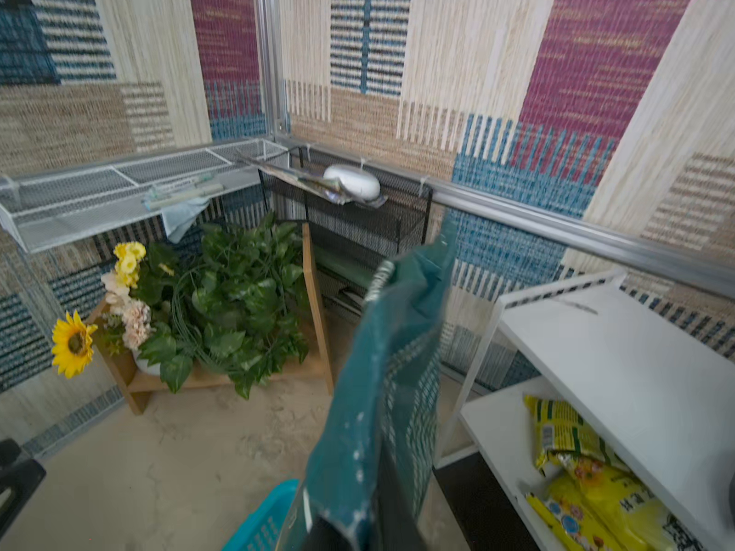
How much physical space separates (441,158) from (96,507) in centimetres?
77.0

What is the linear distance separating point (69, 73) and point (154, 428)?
1.792ft

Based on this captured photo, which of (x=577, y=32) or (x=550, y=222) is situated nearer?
(x=577, y=32)

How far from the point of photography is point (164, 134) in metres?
0.548

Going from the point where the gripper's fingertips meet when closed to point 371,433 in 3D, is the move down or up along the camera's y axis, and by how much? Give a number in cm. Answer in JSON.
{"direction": "up", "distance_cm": 1.8}

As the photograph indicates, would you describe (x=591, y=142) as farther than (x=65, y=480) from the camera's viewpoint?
No

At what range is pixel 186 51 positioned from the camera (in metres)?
0.530

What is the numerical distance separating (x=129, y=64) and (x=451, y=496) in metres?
0.828

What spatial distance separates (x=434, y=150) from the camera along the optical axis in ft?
1.850

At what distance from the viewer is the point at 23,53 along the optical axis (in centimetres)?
37.9

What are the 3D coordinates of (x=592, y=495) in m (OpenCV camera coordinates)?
(0.243, 0.221, 0.338)

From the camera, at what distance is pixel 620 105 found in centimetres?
40.3

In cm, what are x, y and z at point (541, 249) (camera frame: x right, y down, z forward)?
(30.3, -4.3, 54.3)

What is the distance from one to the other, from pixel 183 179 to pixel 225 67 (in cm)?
22.7

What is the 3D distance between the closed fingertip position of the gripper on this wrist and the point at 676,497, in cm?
26.8

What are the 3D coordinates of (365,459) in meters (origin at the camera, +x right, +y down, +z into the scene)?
(0.000, 0.035, 0.063)

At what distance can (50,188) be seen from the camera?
1.371 feet

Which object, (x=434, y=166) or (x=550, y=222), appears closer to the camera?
(x=550, y=222)

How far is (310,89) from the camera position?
647 mm

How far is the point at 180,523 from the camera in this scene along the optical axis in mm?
463

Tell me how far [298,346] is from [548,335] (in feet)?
1.269

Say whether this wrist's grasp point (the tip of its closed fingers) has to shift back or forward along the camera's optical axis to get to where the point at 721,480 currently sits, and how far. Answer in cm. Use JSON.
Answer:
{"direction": "forward", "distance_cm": 13.7}

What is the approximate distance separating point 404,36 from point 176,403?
752 mm

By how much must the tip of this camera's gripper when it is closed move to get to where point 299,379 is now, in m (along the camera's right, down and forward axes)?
(-0.149, 0.163, 0.583)

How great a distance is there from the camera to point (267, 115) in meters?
0.705
